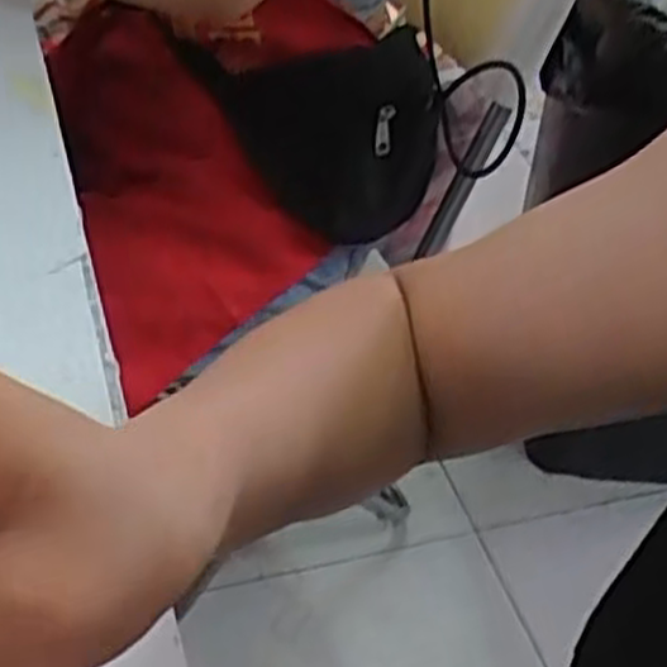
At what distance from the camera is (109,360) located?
45.0 centimetres

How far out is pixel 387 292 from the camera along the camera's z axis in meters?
0.381

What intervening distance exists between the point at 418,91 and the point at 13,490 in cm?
68.6

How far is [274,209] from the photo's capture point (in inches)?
32.15

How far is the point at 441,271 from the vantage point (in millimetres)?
368

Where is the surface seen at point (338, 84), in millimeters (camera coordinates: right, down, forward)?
(3, -200, 813)

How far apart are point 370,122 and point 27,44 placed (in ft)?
0.908

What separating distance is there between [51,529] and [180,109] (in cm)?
71.1

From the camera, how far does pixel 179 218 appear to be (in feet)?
2.619

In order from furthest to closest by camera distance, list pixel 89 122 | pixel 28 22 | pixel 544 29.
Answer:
pixel 89 122 > pixel 544 29 > pixel 28 22

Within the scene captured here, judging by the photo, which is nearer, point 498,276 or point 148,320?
point 498,276

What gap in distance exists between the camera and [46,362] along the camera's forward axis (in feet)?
1.459

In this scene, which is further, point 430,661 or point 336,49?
point 430,661

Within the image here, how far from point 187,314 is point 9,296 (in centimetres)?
33.2

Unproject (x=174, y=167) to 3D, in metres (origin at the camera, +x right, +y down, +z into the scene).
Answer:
(-0.132, -0.136, 0.820)

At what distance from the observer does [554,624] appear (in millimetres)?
1089

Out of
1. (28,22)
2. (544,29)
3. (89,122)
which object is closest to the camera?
(28,22)

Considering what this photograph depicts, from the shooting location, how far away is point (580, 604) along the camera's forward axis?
1089mm

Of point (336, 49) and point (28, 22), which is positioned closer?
point (28, 22)

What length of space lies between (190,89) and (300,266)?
6.87 inches

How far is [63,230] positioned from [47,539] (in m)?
0.375

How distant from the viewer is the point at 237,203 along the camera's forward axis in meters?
0.813

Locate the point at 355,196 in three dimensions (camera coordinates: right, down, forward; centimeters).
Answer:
(1.7, -11.1, 82.5)
